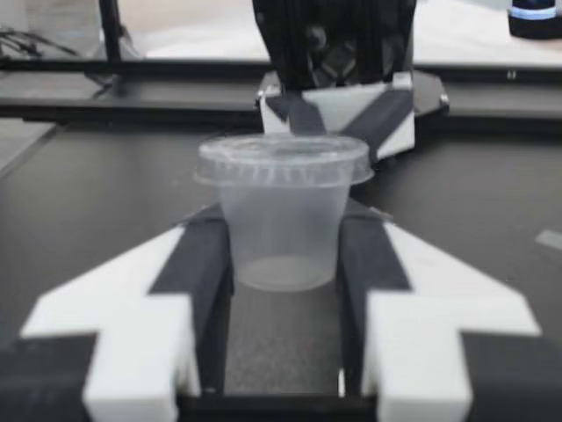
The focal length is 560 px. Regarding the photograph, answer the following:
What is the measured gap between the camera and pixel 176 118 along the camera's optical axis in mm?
636

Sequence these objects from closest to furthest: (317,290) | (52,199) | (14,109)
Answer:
(317,290) < (52,199) < (14,109)

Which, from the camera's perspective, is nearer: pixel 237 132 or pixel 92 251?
pixel 92 251

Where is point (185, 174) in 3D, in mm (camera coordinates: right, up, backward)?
(-85, 41, -514)

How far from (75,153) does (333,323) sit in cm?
35.2

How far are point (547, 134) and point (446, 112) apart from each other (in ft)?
0.364

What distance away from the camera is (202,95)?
72.1cm

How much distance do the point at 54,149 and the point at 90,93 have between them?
0.682ft

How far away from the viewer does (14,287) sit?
1.192 feet

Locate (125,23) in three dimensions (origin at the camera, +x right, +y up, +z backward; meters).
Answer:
(-0.226, 0.289, -0.826)

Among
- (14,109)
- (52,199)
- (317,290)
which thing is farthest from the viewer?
(14,109)

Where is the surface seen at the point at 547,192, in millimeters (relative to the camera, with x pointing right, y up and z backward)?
(230, 23, -477)

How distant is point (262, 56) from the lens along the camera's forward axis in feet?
2.704

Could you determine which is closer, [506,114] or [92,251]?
[92,251]

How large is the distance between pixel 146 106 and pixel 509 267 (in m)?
0.433

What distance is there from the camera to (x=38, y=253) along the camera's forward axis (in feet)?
1.307

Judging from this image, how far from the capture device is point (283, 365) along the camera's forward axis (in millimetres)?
300

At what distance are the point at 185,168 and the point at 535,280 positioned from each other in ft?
1.028

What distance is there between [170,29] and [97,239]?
1.755ft

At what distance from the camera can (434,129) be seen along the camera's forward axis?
58.6cm

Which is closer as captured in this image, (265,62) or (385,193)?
(385,193)

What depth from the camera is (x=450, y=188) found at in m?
0.481

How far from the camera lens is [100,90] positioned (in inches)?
29.60
